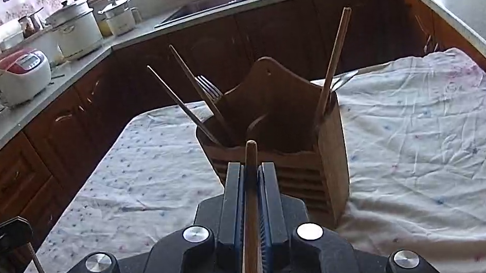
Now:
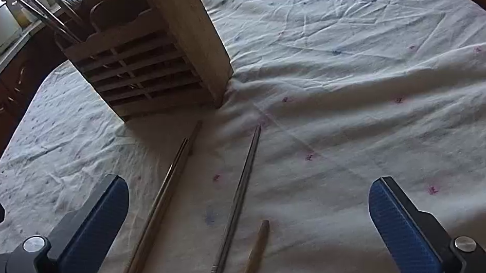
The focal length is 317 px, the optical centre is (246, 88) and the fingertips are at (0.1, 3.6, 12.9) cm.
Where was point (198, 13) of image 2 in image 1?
[341, 151]
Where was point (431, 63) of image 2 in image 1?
out of view
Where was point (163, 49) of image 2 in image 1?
[309, 181]
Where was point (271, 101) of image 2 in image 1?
[384, 237]
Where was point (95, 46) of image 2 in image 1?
[241, 156]
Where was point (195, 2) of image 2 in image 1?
[342, 139]
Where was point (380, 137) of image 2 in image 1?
out of view
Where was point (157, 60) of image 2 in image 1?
[299, 186]
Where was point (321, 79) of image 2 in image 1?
[425, 227]
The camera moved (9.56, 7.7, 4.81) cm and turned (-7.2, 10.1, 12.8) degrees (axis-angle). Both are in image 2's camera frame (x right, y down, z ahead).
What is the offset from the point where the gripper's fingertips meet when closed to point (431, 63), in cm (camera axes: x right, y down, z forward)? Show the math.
Match in image 1: out of view, so can't triangulate
Estimated depth ≈ 21.9 cm
Right of the camera ≈ 14.6 cm
Down from the camera ≈ -2.0 cm
Offset = (right, down, depth) - fingertips = (14.6, -2.0, 21.9) - (0.1, 3.6, 12.9) = (14.5, -5.6, 9.0) cm
Between the fingers? no
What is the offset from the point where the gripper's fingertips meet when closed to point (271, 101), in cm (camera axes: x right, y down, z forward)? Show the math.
Match in image 1: (384, 237)
Lens distortion: too large to triangulate
Estimated depth ≈ 27.4 cm
Right of the camera = (x - centre x) * depth / focal length = (271 - 246) * 27.4 / 317 = 2.2 cm
Down from the camera = (y - centre y) * depth / focal length = (101 - 88) * 27.4 / 317 = 1.1 cm
Offset = (right, down, depth) - fingertips = (2.2, 1.1, 27.4) - (0.1, 3.6, 12.9) = (2.1, -2.5, 14.5) cm
Between the fingers? no
